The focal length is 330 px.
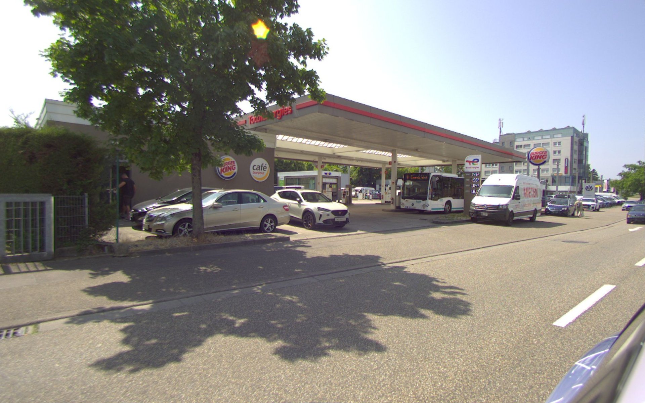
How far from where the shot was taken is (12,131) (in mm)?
7177

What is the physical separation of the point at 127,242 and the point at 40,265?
60.4 inches

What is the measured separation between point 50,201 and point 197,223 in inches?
121

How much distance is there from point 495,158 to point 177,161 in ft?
112

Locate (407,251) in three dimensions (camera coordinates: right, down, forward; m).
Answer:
(2.39, 1.40, 8.93)

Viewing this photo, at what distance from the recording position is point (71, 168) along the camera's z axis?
715 cm

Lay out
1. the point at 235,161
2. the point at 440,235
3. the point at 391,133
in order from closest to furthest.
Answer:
the point at 440,235
the point at 235,161
the point at 391,133

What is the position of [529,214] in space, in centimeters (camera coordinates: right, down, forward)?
(1230, 93, 1940)

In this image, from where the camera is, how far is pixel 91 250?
7118mm

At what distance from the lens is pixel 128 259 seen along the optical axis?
683 cm

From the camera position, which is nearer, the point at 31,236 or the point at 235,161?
the point at 31,236

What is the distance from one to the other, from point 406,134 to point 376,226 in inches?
361

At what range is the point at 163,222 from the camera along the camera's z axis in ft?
30.1

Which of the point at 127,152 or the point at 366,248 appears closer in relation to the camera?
the point at 127,152

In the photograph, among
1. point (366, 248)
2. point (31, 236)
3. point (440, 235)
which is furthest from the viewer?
point (440, 235)

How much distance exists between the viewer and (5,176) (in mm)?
6987

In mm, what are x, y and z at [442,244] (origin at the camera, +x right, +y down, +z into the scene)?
(3842, 1403, 10314)

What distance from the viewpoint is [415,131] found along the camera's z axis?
19.9 meters

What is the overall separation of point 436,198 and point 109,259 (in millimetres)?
21064

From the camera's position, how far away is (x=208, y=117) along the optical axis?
8155mm

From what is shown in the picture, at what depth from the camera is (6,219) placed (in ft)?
19.7

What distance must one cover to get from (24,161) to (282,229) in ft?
24.7
